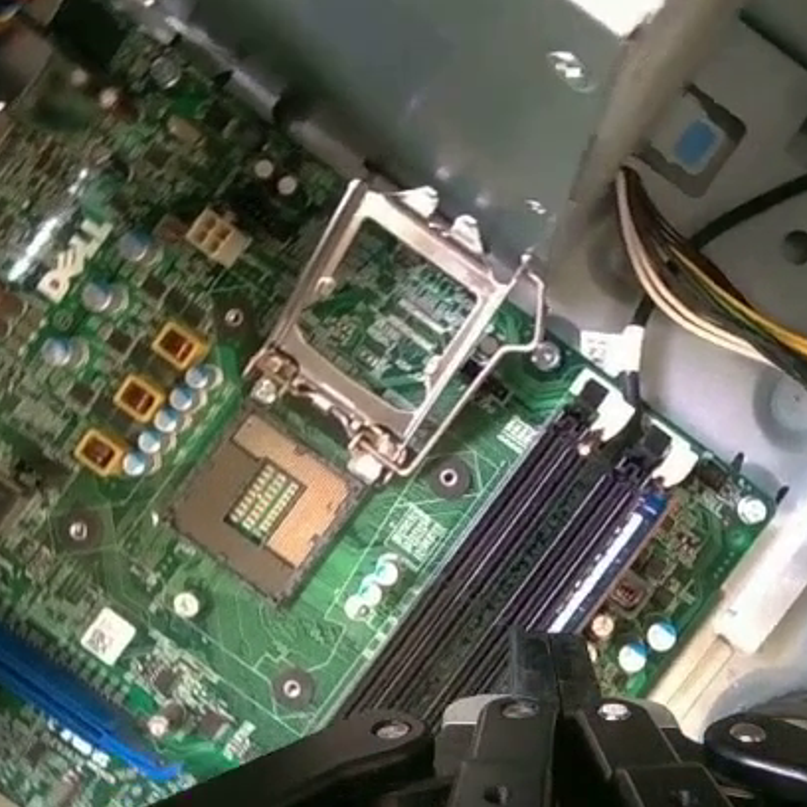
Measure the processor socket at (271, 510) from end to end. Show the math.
True size ≈ 4.0 cm
Endpoints: (205, 463), (321, 546)
Size in pixels = sqrt((321 - 205)^2 + (546 - 463)^2) = 143 px
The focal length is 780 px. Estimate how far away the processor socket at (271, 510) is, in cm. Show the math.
Distance from the camera = focal length * true size / size in pixels = 780 * 4.0 / 143 = 21.8 cm
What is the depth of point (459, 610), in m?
0.216
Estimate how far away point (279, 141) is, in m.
0.217
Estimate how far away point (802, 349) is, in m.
0.220
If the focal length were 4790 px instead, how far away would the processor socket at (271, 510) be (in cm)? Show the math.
Distance from the camera = focal length * true size / size in pixels = 4790 * 4.0 / 143 = 134.0 cm
